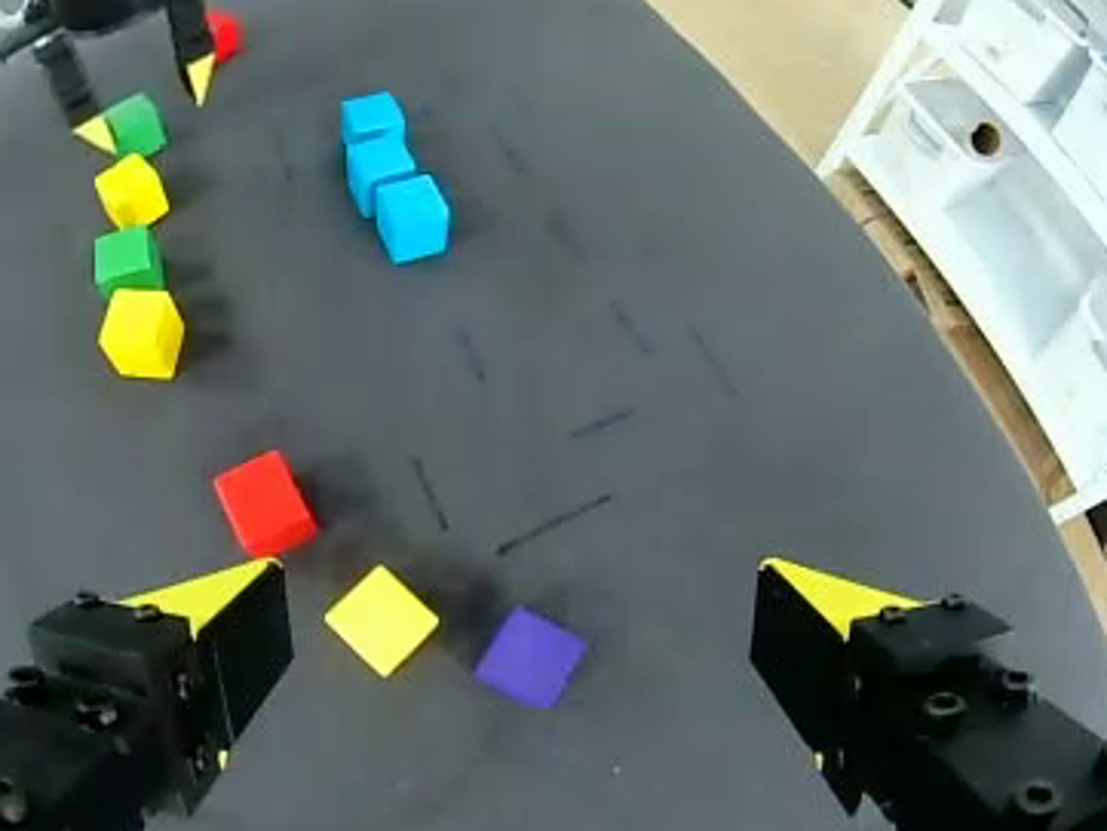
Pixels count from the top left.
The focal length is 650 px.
Suppose the blue cube at pixel (412, 210) were placed in the yellow cube at pixel (378, 617)'s spot. Would it appear larger in the camera image than it does now?
Answer:
Yes
To push the green cube at pixel (127, 256) off the nearer of the photo's left and right edges, which side of it do I poke, right or left?
Answer:
Right
If someone said the blue cube at pixel (412, 210) is nearer the camera than the purple cube at pixel (535, 654), would they be right or wrong?
Answer:
Wrong
Sweeping the gripper from the image's right edge toward its left edge, which object does it meet first, the red cube at pixel (262, 501) or the purple cube at pixel (535, 654)?
Answer:
The purple cube
Seen from the camera, in which direction would pushing the green cube at pixel (127, 256) sideways never bring it nearer to the yellow cube at pixel (378, 617): left or right?
Answer:
Left
To get the yellow cube at pixel (378, 617) more centred, should the arm rotate the camera a bit right?
Answer:
No
